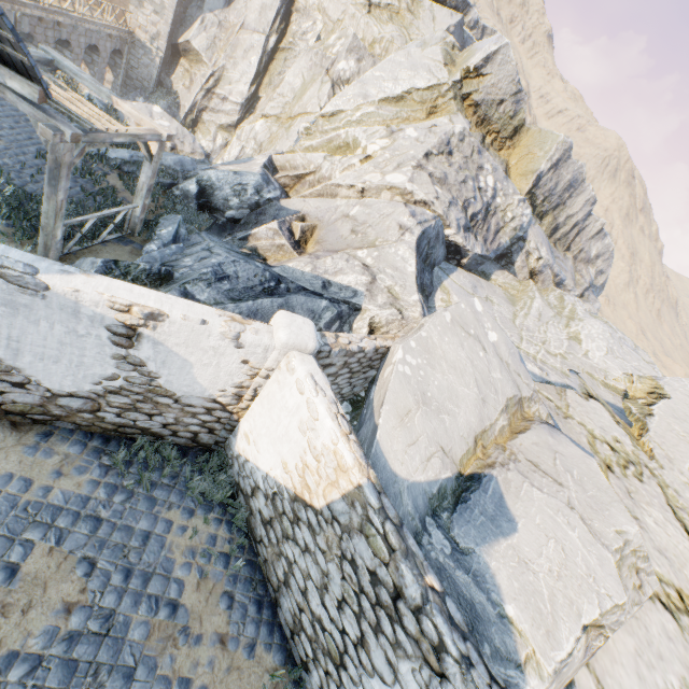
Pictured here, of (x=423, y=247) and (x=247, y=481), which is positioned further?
(x=423, y=247)

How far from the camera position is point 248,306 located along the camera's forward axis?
7320mm

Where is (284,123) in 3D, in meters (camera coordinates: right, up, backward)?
(-3.95, 14.63, -22.78)

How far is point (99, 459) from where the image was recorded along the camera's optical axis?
558cm

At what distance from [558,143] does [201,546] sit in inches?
966

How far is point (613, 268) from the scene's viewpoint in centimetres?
4944

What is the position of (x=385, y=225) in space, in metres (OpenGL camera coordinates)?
(1.30, 3.72, -10.77)

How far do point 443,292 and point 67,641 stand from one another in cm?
1163

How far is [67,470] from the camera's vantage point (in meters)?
5.24

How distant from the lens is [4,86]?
587cm

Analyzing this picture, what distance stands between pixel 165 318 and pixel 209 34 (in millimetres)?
33712

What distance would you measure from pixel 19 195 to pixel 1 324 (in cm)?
664

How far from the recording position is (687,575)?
239 inches

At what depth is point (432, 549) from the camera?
481 cm

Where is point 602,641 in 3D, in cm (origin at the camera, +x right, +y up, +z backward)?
(331, -381, -442)

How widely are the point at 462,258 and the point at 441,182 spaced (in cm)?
320

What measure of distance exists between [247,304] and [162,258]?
3.48 m

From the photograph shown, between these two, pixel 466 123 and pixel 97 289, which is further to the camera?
pixel 466 123

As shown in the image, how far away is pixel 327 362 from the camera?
6.18 meters

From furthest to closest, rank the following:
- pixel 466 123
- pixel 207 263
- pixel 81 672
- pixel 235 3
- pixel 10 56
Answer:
pixel 235 3 → pixel 466 123 → pixel 207 263 → pixel 10 56 → pixel 81 672

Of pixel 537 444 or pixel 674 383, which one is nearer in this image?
pixel 537 444

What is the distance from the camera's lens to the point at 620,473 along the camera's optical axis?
7.71m

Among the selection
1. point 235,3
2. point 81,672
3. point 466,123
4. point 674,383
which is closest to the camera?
point 81,672
